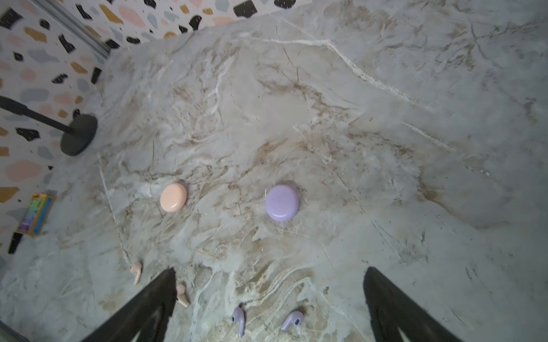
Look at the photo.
If you use the pink case seen at 173,197 as a reference, is the lavender case seen at 282,203 on the left or the right in the photo?
A: left B: right
B
Would a 0.08 m advance of the gripper push its fingertips past the spot where they're even with the lavender case seen at 282,203?
A: No B: Yes
A
